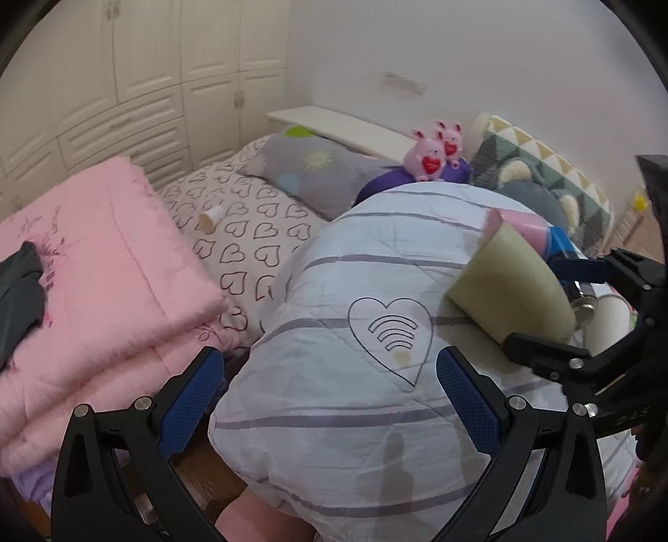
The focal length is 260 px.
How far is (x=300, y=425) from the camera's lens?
5.27 inches

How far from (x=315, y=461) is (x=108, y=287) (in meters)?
0.496

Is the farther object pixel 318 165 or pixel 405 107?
pixel 405 107

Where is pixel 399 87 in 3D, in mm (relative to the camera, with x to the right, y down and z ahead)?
(372, -982, 1057)

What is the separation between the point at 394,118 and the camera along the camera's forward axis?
1.195 metres

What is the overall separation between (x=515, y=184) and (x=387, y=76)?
90.0 centimetres

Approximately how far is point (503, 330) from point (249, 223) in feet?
2.834

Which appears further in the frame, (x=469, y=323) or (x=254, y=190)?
(x=254, y=190)

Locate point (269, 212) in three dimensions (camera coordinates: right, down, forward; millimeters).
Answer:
(-221, -228, 927)

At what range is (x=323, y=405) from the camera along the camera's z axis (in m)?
0.139

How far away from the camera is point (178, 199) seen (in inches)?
37.43

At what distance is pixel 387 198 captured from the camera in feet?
0.960

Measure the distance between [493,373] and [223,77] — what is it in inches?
72.56

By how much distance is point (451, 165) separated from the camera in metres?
0.748

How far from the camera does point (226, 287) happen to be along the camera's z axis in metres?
0.696

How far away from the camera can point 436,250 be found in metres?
0.236

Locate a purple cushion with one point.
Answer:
(392, 183)

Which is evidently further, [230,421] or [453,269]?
[453,269]
